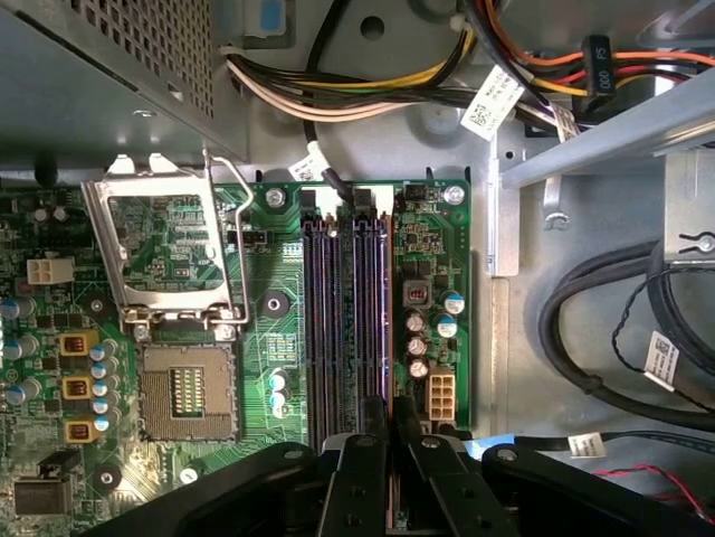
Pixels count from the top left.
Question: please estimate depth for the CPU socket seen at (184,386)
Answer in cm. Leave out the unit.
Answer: 18.5

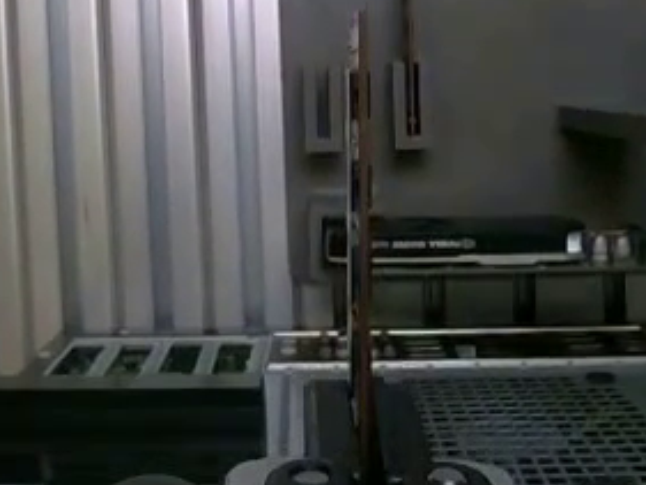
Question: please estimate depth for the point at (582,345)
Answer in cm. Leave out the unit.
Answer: 37.1

